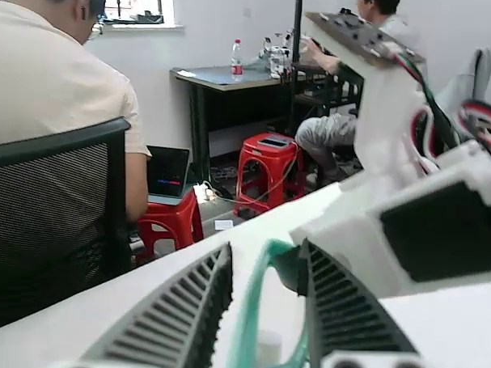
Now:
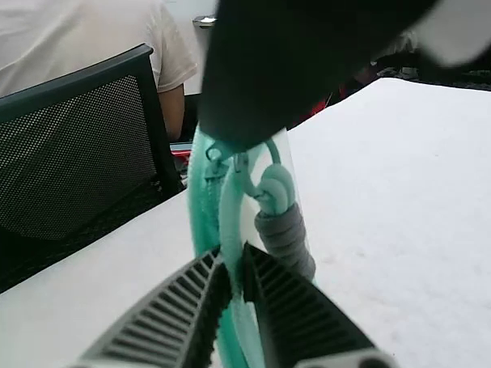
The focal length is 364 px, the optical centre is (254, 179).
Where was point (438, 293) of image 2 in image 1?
out of view
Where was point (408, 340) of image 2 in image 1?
out of view
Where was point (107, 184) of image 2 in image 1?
[51, 241]
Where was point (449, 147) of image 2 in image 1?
hidden
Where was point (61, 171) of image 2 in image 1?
[6, 224]
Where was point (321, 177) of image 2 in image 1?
[269, 284]
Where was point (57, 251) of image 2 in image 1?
out of view
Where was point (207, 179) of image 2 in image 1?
out of view
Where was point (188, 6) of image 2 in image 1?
[168, 59]
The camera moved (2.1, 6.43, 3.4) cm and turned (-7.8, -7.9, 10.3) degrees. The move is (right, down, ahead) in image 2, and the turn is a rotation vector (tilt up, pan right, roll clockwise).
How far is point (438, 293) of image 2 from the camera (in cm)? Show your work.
In image 1: out of view, so can't triangulate
Estimated depth ≈ 29.1 cm
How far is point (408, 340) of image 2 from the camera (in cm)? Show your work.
In image 1: out of view, so can't triangulate
Estimated depth ≈ 26.4 cm
